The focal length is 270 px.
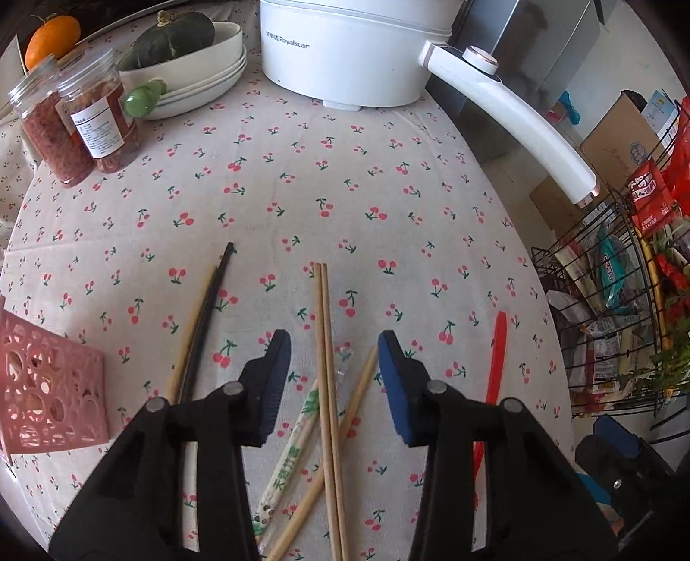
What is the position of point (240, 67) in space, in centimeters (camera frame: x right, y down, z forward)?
(-10.4, -22.9, 21.9)

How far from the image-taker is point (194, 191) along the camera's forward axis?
0.188 metres

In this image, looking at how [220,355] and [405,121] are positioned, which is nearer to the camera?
[220,355]

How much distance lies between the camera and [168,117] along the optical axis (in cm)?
21.0

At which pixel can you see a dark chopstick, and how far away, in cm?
(207, 319), 15.3 cm

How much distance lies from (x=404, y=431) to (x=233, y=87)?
1.174 feet

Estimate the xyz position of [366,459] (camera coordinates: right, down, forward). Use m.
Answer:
(0.021, 0.115, 0.132)

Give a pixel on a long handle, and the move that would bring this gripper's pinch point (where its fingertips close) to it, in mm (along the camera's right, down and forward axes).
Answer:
[517, 129], offset (164, -161, 38)

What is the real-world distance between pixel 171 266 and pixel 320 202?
121mm

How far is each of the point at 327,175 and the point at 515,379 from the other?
0.763 feet

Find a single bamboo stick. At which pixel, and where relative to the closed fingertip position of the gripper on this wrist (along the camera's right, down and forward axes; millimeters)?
(345, 427), offset (7, 58, 9)

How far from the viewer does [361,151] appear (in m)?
0.232

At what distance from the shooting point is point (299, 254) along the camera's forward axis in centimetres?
18.1

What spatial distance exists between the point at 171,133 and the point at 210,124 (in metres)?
0.043

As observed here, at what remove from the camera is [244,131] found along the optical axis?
8.71 inches

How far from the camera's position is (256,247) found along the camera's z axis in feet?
0.585

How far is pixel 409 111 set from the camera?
27.6 cm

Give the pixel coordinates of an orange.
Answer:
(51, 39)

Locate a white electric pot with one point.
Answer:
[345,47]

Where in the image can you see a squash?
(174,39)

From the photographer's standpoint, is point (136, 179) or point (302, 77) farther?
point (302, 77)

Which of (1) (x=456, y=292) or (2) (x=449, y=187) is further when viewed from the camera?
(2) (x=449, y=187)

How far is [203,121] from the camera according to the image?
0.221 meters
